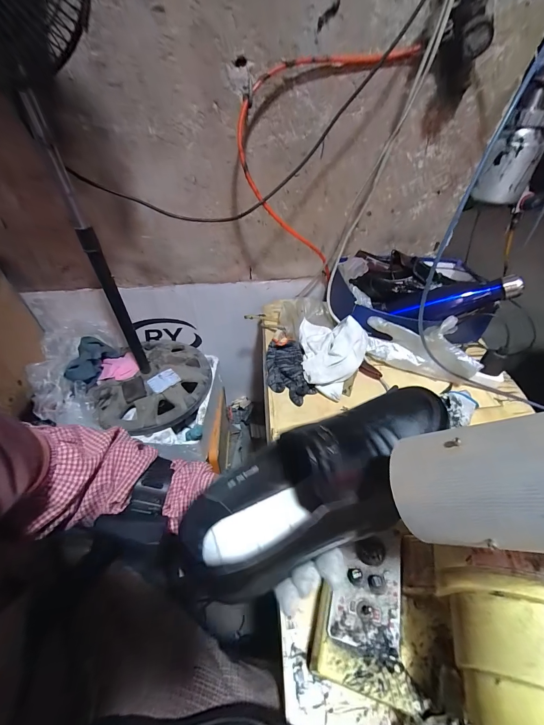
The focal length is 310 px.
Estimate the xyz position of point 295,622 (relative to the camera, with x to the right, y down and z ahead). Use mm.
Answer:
(27, 299, 355)

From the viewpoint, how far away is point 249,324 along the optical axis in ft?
2.86

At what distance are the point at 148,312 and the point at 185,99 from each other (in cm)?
47.4

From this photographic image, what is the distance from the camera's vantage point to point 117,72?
1.694 ft

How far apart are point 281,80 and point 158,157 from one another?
0.867ft

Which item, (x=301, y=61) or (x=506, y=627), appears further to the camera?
(x=301, y=61)

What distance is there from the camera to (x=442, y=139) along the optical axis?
0.61 meters

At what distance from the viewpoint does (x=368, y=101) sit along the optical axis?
1.833 ft

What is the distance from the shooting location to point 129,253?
750 mm

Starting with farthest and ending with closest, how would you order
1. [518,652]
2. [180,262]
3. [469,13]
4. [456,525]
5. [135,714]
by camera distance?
[180,262]
[469,13]
[135,714]
[518,652]
[456,525]

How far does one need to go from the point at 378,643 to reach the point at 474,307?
1.808 feet

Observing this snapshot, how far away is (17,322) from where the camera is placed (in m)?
0.70

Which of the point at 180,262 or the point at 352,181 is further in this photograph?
the point at 180,262

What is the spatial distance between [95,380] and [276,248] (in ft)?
1.82

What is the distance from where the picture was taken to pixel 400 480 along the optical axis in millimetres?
183

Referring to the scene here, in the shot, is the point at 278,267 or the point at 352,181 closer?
the point at 352,181

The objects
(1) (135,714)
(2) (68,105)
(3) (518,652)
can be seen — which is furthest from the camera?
(2) (68,105)

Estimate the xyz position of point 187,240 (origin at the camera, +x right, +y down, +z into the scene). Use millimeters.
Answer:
(-195, -280, 709)

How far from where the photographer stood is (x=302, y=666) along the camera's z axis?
0.33 m

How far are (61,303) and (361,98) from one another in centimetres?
80.2

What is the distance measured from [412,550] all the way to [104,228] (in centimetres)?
81.4

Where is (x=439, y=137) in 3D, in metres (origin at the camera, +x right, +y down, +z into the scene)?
(0.332, -0.445, 0.611)

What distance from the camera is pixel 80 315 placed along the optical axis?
0.81 m
